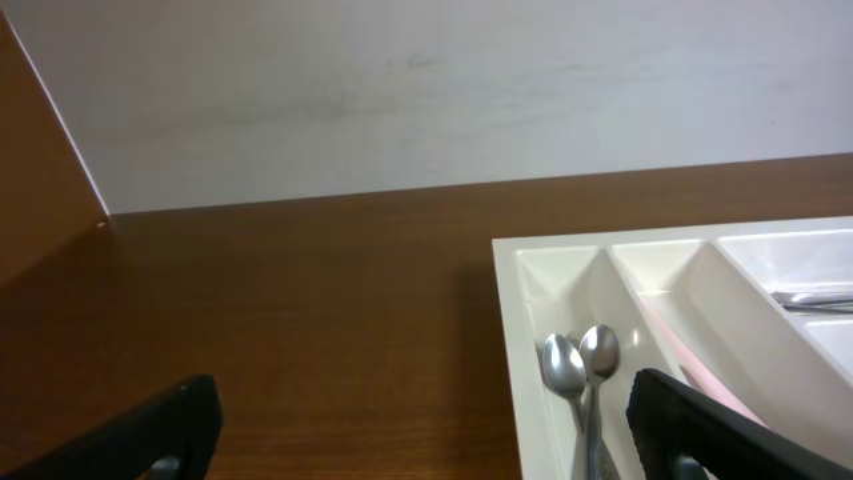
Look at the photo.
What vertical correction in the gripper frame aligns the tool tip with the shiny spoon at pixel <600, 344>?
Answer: 12.3 centimetres down
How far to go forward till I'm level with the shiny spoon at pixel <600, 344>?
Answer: 16.5 centimetres
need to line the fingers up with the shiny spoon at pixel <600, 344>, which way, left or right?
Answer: right
